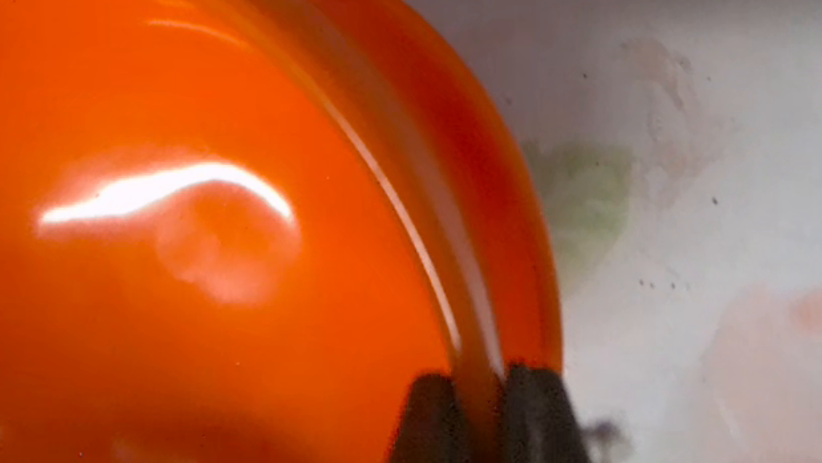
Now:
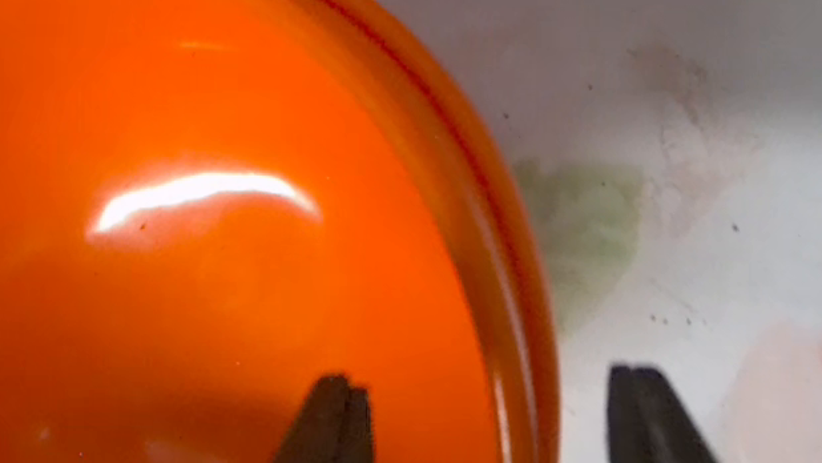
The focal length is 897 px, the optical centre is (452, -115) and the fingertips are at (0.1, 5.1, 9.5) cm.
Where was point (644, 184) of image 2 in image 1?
[633, 163]
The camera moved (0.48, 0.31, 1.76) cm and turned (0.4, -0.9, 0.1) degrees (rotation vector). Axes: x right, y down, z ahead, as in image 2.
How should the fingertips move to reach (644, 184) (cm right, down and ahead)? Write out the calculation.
Match in image 1: (633, 163)
Lens distortion: small
Corrected for the turn = (633, 163) rotated by (-0.4, 0.9, -0.1) degrees = (649, 170)
Disparity in y = 170 - 184 = -14 px
Pixels from centre = 170 - (-115) = 285 px
Depth = (focal length × move down - pixels from centre × move ahead) / disparity = (897 × 0.31 - 285 × 1.76) / (-14) = (278.07 - 501.6) / (-14) = -223.53 / (-14) = 16.0 cm
Right of the camera ≈ 3.4 cm
Down from the camera ≈ 5.0 cm
Offset = (right, down, depth) - fingertips = (3.4, 5.0, 16.0) - (0.1, 5.1, 9.5) = (3.3, -0.1, 6.5) cm
Between the fingers? no
